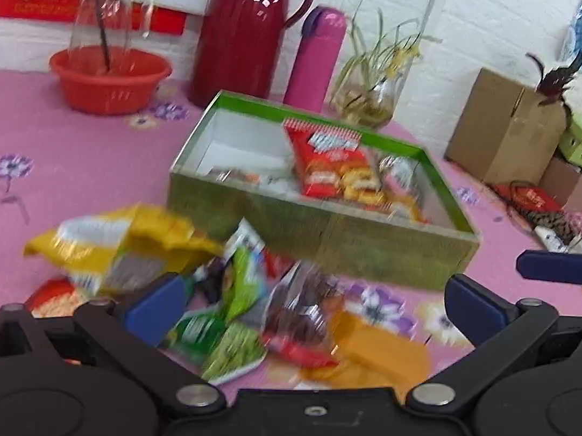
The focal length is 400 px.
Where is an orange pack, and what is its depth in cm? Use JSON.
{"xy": [382, 353], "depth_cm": 26.0}
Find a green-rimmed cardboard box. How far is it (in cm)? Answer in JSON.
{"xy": [323, 235], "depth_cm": 33.3}
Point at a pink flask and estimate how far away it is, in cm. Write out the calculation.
Pixel: (314, 57)
Opposite edges: (297, 52), (336, 64)
Span in the image = √((336 - 297)² + (64 - 52)²) = 41 px
Physical span ≈ 6.2 cm
Distance = focal length × physical span / span in the image = 400 × 6.2 / 41 = 60.5 cm
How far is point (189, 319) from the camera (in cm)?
23.2
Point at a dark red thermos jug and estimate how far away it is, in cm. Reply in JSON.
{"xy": [247, 20], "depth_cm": 56.2}
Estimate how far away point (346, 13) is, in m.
0.731
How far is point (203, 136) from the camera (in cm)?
42.7
